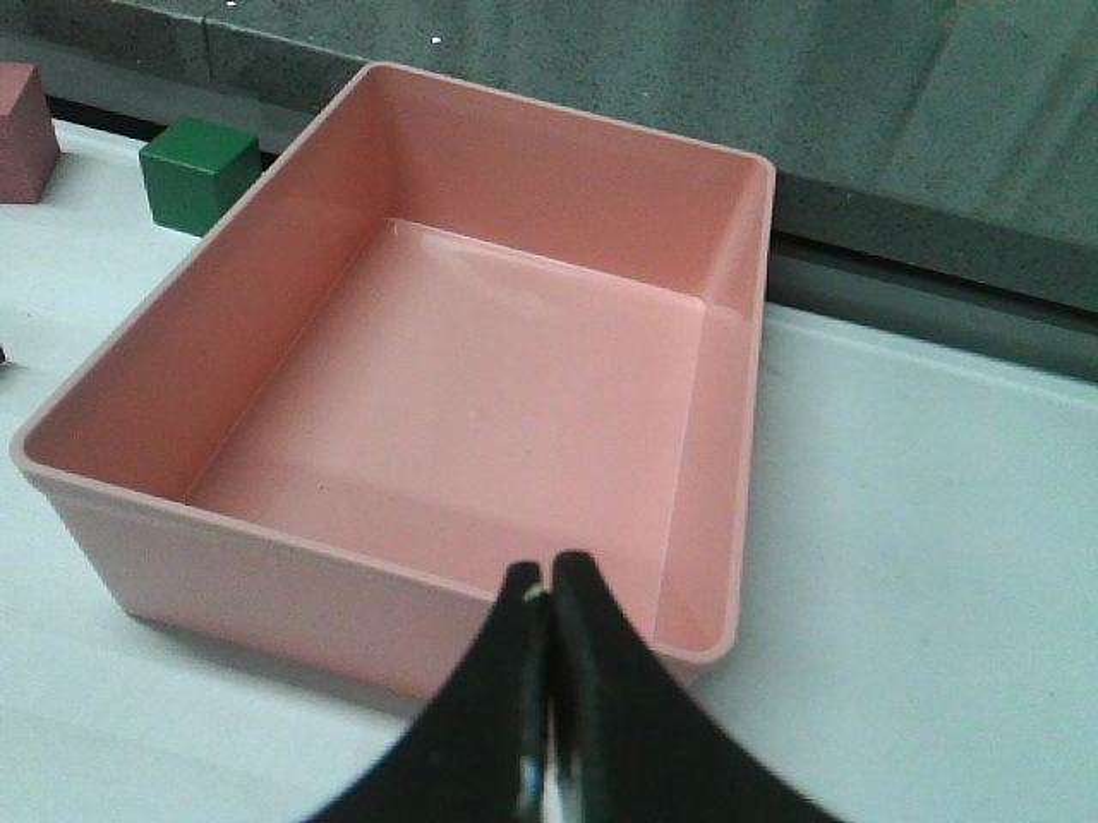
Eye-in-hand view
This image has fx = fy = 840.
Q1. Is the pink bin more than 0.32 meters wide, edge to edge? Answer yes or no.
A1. No

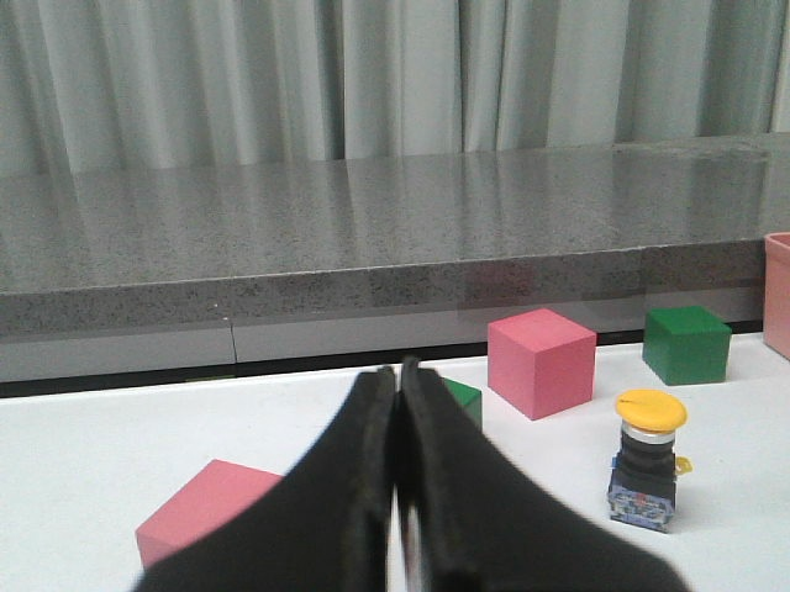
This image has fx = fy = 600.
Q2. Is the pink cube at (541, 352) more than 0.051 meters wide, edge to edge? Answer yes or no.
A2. Yes

